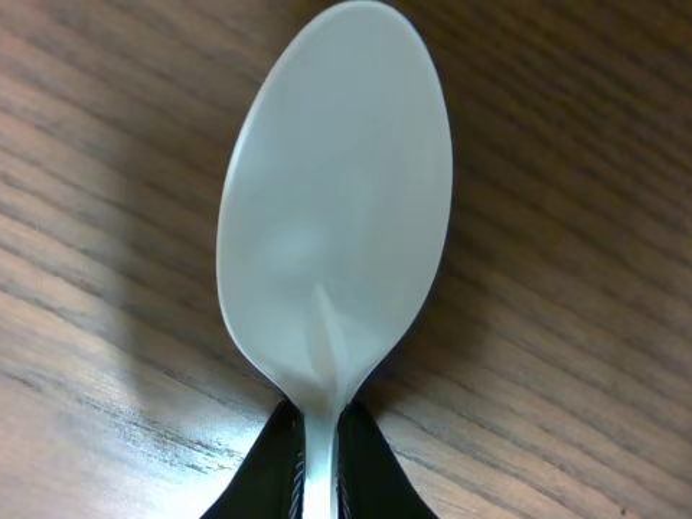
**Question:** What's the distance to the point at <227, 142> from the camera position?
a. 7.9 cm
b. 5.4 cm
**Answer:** a. 7.9 cm

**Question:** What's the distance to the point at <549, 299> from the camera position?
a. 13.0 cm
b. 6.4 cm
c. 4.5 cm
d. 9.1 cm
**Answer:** d. 9.1 cm

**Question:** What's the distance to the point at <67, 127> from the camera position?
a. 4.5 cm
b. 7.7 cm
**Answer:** b. 7.7 cm

